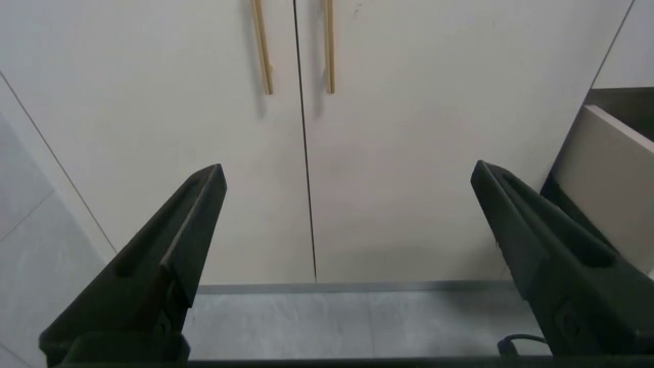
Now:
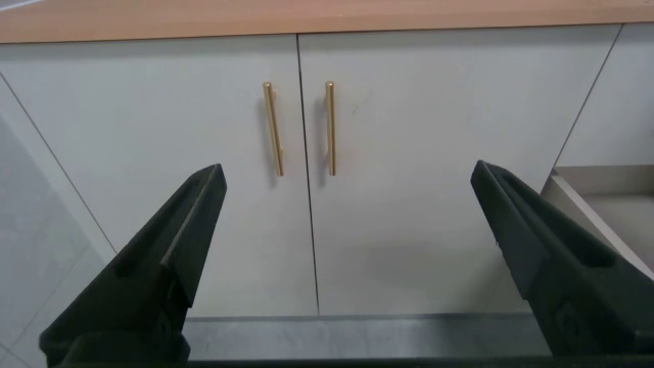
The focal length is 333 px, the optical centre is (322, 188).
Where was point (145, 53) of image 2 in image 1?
out of view
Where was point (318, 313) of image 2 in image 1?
[315, 281]
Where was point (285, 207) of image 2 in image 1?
[277, 143]
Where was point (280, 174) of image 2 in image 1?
[269, 92]
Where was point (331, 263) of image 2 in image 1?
[330, 217]
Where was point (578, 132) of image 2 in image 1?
[621, 43]
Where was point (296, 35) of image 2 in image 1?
out of view
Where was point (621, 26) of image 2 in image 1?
out of view
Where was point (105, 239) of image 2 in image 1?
[75, 187]
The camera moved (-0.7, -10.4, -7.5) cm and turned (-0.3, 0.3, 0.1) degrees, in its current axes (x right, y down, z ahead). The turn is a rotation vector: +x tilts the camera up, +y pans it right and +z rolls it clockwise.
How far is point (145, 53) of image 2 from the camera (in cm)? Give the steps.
Match in image 1: out of view, so can't triangulate
Depth ~ 41.3 cm
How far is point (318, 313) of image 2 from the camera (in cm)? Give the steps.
Match in image 1: (315, 281)
Lens distortion: small
Corrected for the turn = (315, 281) rotated by (0.3, -0.3, -0.1) degrees = (313, 279)
Parallax in y = 279 - 313 = -34 px
Pixels from centre = 279 - 188 = 91 px
Depth = (focal length * move down - pixels from centre * move ahead) / parallax = (333 * (-10.4) - 91 * (-7.5)) / (-34) = (-3463.2 - (-682.5)) / (-34) = -2780.7 / (-34) = 81.8 cm
